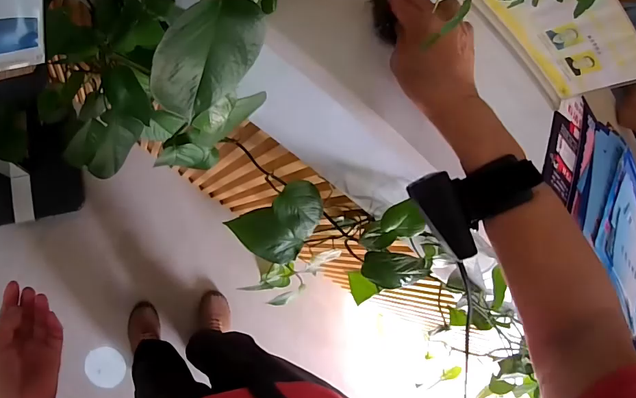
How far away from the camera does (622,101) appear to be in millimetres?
932

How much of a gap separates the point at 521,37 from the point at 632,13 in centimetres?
110.6

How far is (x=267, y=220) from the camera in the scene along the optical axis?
62.1 centimetres

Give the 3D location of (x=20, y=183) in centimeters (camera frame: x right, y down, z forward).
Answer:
(-77.5, -5.7, 90.4)

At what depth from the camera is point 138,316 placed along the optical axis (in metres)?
1.01

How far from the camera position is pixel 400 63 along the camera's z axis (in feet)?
1.06

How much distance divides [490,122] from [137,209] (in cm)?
101.4

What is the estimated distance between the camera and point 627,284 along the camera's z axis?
49.9cm

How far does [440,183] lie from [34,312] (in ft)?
1.22

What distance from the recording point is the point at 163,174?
1.11 metres

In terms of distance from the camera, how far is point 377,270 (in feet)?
1.90

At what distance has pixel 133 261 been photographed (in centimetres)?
109.1

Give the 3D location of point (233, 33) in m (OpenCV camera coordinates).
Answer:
(-0.054, -0.108, 0.256)

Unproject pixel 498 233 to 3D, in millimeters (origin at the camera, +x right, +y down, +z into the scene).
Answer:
(134, 24, 293)

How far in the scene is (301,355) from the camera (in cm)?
124.3
